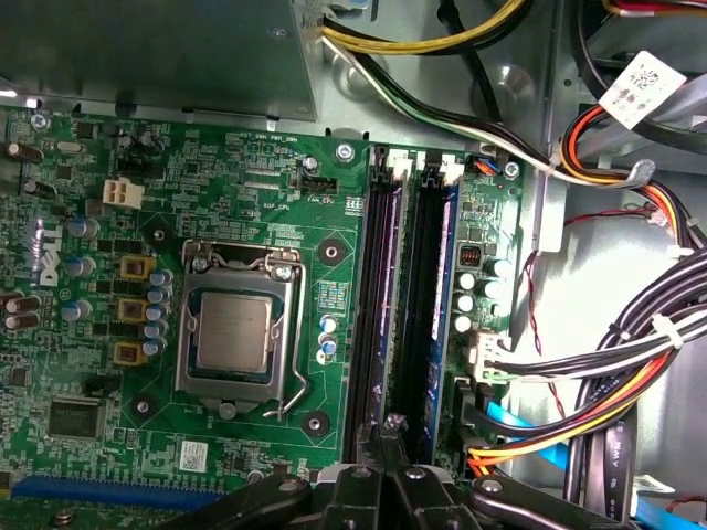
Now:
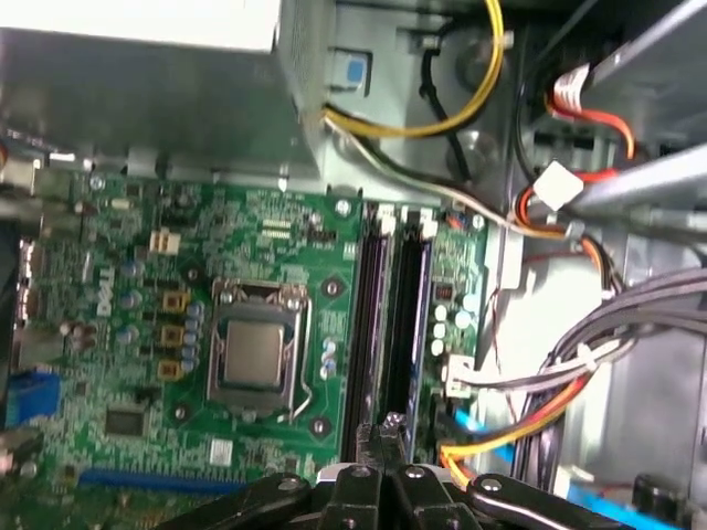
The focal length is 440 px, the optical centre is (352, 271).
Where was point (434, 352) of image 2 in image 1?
[460, 330]
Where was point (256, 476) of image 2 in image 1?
[239, 484]
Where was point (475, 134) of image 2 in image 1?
[506, 68]
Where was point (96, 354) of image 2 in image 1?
[39, 335]
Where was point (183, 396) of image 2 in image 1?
[147, 387]
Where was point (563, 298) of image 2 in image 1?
[612, 268]
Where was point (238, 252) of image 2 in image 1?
[215, 207]
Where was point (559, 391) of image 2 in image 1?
[628, 376]
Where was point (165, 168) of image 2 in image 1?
[129, 108]
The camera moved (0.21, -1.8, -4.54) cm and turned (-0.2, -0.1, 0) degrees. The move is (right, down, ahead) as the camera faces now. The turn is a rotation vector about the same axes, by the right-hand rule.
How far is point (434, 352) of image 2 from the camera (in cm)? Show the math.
In image 1: (460, 330)
Lens distortion: small
Without the rotation = (460, 330) rotated by (0.2, 0.1, 0) degrees = (461, 328)
Disparity in x = 461 − 434 = 27 px
Pixels from centre = 461 − 352 = 109 px
Depth = (focal length × move right − pixels from centre × move ahead) ÷ disparity = (440 × 0.21 − 109 × (-4.54)) ÷ 27 = (92.4 − (-494.86)) ÷ 27 = 587.26 ÷ 27 = 21.8 cm
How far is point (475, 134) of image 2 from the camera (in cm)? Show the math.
In image 1: (506, 68)
Lens distortion: small
Without the rotation = (506, 68) rotated by (0.2, 0.1, 0) degrees = (507, 66)
Disparity in y = 66 − 134 = -68 px
Pixels from centre = 66 − 271 = -205 px
Depth = (focal length × move down − pixels from centre × move ahead) ÷ disparity = (440 × (-1.8) − (-205) × (-4.54)) ÷ (-68) = (-792 − 930.7) ÷ (-68) = -1722.7 ÷ (-68) = 25.3 cm
